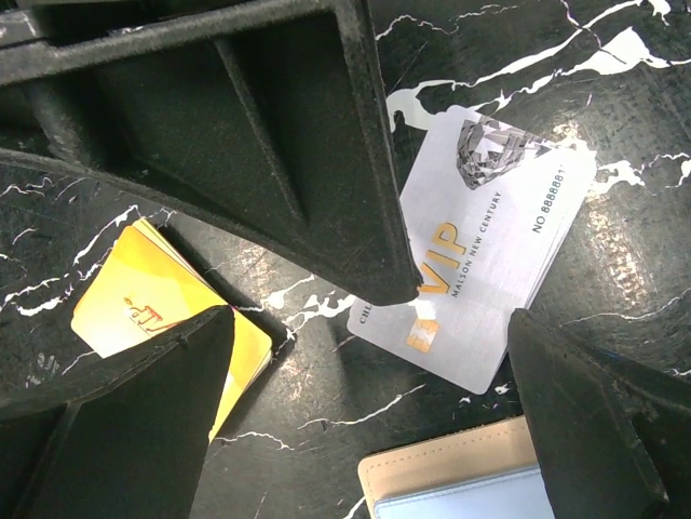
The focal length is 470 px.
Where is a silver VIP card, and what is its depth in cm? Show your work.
Position in the image: (497, 184)
Endpoints: (412, 361), (522, 131)
Size in pixels = √((522 − 412)² + (361 − 131)²) = 255 px
Physical size ≈ 8.7 cm
Depth = focal length × physical size ÷ size in pixels = 470 × 8.7 ÷ 255 = 16.0 cm
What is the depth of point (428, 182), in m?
0.166
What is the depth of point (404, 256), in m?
0.118
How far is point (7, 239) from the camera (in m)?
0.233
